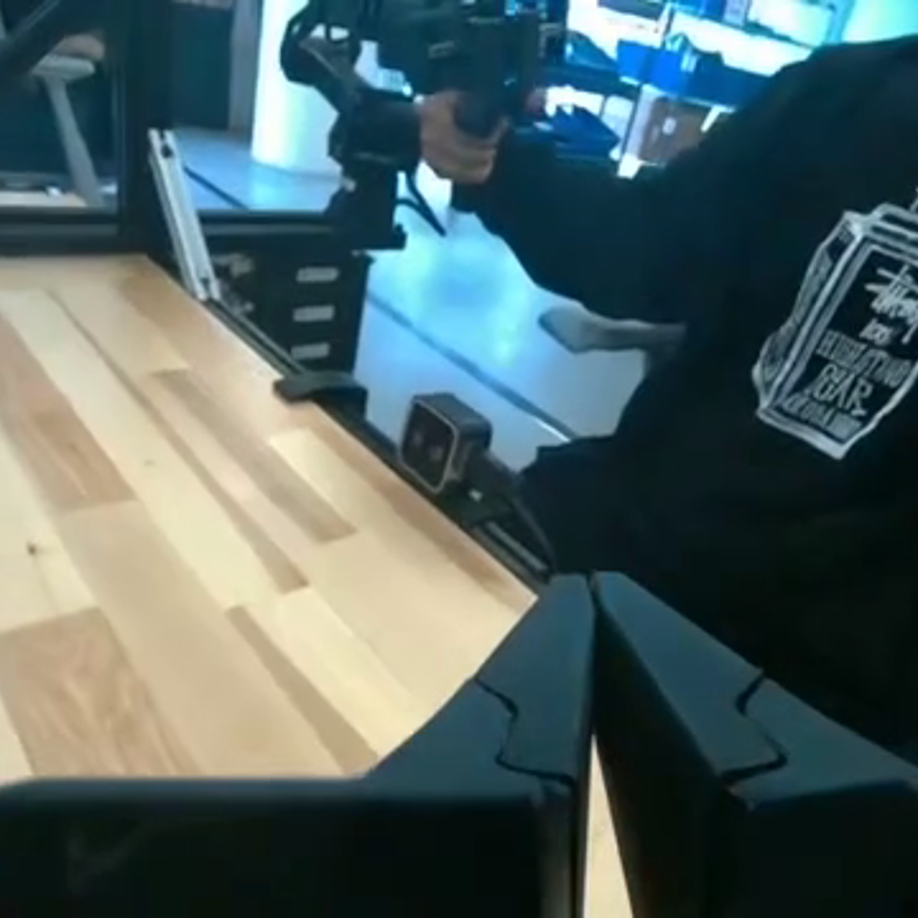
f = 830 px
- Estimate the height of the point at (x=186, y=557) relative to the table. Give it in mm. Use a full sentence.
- Relative to the table, the height of the point at (x=186, y=557) is 0 mm.
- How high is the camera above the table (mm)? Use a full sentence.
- The camera is 259 mm above the table.
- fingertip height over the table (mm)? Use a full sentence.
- The fingertips are 193 mm off the table.
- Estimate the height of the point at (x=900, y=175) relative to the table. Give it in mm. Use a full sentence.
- Measured up from the table, the point at (x=900, y=175) is at 213 mm.
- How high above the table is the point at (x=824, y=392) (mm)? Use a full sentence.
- Measured up from the table, the point at (x=824, y=392) is at 54 mm.
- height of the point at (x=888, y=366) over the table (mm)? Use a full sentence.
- Relative to the table, the height of the point at (x=888, y=366) is 90 mm.
